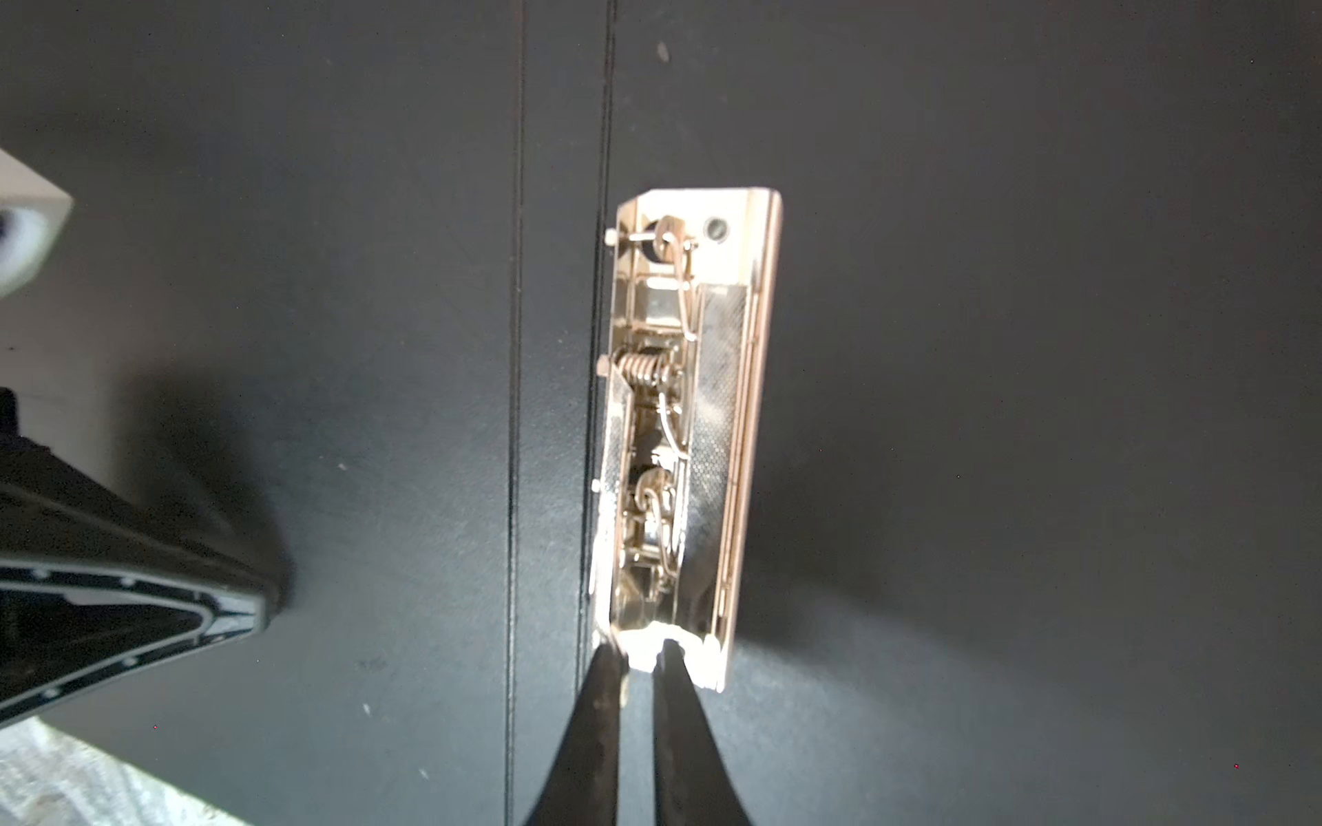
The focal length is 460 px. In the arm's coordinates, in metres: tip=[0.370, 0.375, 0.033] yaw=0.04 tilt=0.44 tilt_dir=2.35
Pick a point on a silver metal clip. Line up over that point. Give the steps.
Silver metal clip: at (695, 242)
Where the gripper would land: (651, 611)
Offset right in the image ≈ 0.009 m
Offset up in the image ≈ 0.082 m
Image right, in the arm's axes = (cos(yaw), sin(yaw)) = (cos(0.04), sin(0.04)) = (0.999, 0.040)
Image up, in the arm's axes = (-sin(yaw), cos(yaw)) = (-0.040, 0.999)
Move = offset right × image right + offset up × image up = 0.009 × (0.999, 0.040) + 0.082 × (-0.040, 0.999) = (0.006, 0.082) m
New position = tip + move = (0.370, 0.375) + (0.006, 0.082) = (0.376, 0.457) m
Distance to move = √(0.006² + 0.082²) = 0.082 m
Lined up to begin with (within 0.02 m)? 0.082 ≥ 0.02, so no
